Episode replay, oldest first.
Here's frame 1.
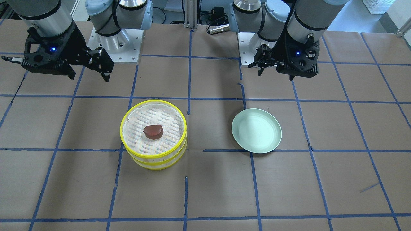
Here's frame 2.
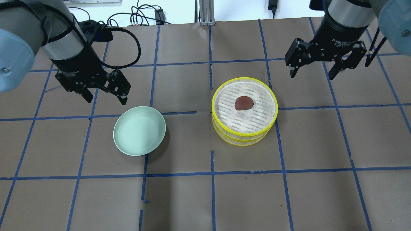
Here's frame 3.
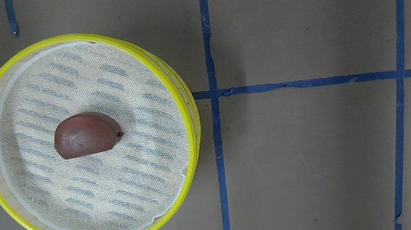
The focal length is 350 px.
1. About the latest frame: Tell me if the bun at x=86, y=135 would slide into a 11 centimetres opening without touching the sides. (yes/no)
Yes.
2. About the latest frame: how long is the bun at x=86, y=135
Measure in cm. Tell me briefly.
The longest measurement of the bun at x=86, y=135 is around 6.7 centimetres.
